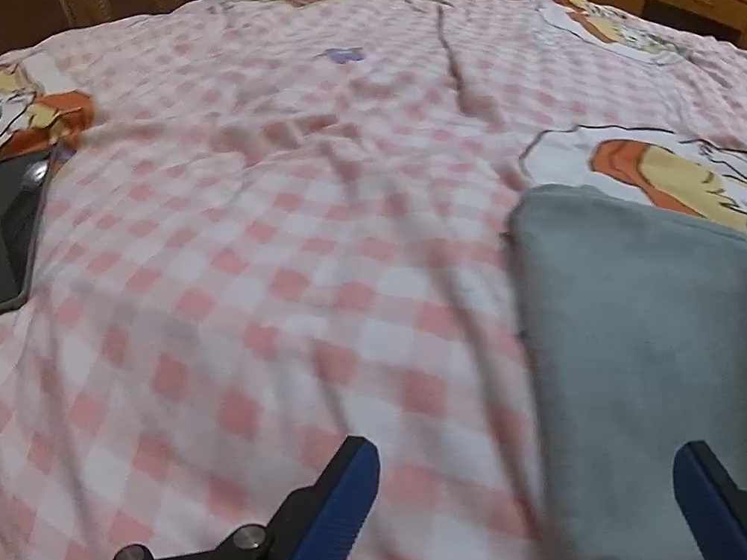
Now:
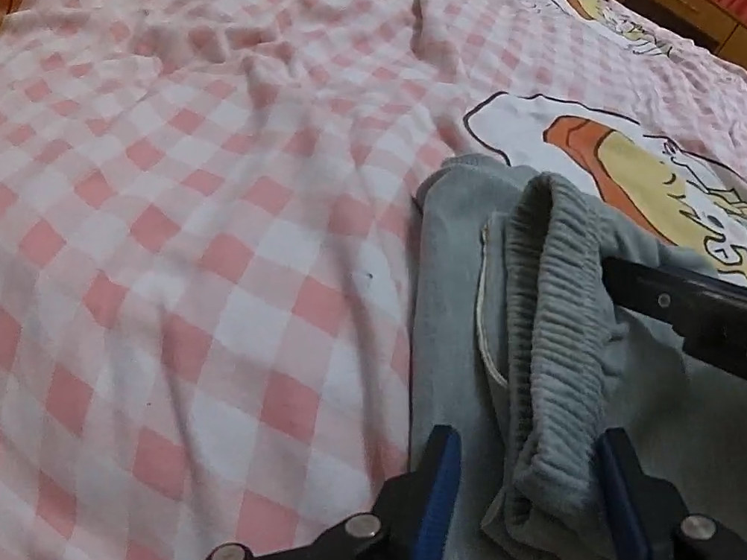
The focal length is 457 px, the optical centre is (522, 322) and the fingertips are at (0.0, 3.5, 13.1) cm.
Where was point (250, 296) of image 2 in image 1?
[381, 321]
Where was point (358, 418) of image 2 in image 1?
[480, 395]
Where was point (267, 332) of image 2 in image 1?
[399, 344]
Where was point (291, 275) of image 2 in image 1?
[410, 303]
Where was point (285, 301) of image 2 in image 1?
[408, 320]
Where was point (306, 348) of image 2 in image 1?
[431, 350]
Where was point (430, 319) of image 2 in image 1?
[543, 307]
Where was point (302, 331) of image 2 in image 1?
[425, 339]
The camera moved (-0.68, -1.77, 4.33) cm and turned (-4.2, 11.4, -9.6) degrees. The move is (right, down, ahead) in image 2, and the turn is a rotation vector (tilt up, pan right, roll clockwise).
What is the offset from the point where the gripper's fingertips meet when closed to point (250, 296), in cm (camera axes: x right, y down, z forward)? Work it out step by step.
Same point in image 1: (381, 321)
Lens distortion: too large to triangulate
Depth: about 12.2 cm
Right of the camera: about -8.3 cm
Down from the camera: about -0.8 cm
From the fingertips = (right, down, depth) - fingertips = (-8.3, -0.8, 12.2) - (0.0, 3.5, 13.1) = (-8.3, -4.3, -0.9) cm
Between the fingers? no
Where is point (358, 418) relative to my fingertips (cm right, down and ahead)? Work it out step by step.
Same point in image 1: (480, 395)
Lens distortion: too large to triangulate
Depth: about 12.2 cm
Right of the camera: about -4.7 cm
Down from the camera: about 2.7 cm
From the fingertips = (right, down, depth) - fingertips = (-4.7, 2.7, 12.2) - (0.0, 3.5, 13.1) = (-4.7, -0.8, -0.9) cm
Between the fingers? maybe
